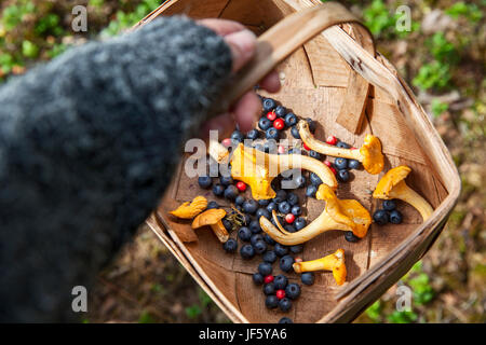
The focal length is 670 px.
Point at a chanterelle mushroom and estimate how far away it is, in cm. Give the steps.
Position in the image: (267, 167)
Edges: (210, 154), (335, 177)
Apparent size = sqrt((335 - 210)^2 + (177 - 154)^2) = 127 px
Physical size ≈ 7.8 cm
Depth = focal length * physical size / apparent size = 670 * 7.8 / 127 = 41.1 cm
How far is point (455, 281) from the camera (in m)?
0.454
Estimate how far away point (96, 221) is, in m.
0.254
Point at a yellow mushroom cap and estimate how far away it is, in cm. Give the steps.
Position in the image: (345, 211)
Edges: (318, 189), (367, 229)
Apparent size = sqrt((367 - 318)^2 + (229 - 189)^2) = 63 px
Physical size ≈ 3.7 cm
Depth = focal length * physical size / apparent size = 670 * 3.7 / 63 = 39.3 cm
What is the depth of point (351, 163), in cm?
40.6
